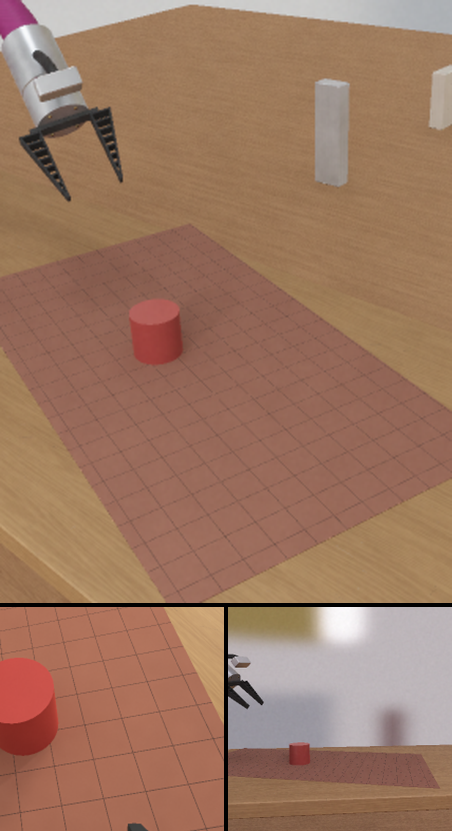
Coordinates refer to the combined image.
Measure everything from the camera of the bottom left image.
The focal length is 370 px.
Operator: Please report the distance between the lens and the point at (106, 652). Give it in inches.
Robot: About 14.1 inches
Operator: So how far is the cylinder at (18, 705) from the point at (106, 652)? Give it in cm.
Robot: About 12.8 centimeters
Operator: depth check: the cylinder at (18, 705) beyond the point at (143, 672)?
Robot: Nope
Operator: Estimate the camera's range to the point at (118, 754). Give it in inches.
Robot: About 12.2 inches
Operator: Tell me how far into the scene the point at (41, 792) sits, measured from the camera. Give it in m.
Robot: About 0.288 meters
